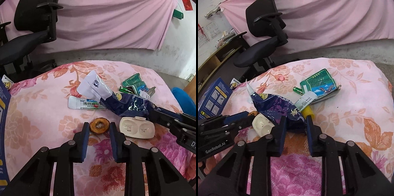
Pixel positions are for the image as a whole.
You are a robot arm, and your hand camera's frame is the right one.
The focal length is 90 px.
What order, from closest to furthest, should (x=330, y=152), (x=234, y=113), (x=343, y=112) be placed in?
(x=330, y=152) → (x=343, y=112) → (x=234, y=113)

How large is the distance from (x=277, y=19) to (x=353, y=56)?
87.7 cm

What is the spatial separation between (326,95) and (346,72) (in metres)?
0.078

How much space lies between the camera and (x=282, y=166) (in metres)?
0.091

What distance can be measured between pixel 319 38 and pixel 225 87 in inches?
34.69

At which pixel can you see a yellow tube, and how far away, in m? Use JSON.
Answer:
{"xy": [307, 112], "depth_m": 0.136}

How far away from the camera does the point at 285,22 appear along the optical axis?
2.239ft

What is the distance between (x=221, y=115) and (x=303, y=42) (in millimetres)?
941

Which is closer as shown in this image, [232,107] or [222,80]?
[232,107]

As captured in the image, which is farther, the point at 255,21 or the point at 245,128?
the point at 255,21

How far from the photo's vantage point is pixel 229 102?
23.1 cm

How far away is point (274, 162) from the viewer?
0.318 ft

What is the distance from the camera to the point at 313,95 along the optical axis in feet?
0.487

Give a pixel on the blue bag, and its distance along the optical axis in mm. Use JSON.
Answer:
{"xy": [278, 106], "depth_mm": 139}

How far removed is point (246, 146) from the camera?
66 mm

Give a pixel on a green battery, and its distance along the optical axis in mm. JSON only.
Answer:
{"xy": [298, 90], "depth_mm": 188}

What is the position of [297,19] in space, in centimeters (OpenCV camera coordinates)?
(1.9, -73.4, 64.0)

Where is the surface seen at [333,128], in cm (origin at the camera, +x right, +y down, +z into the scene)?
(5.1, 4.2, 11.5)

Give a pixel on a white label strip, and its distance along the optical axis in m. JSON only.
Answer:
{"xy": [304, 99], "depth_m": 0.147}

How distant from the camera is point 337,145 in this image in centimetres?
7.0

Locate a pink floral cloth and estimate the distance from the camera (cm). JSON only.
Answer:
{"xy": [357, 93], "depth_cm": 13.6}

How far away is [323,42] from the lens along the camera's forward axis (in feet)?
2.517

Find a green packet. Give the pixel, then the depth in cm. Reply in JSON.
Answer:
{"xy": [317, 83], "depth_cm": 17.6}
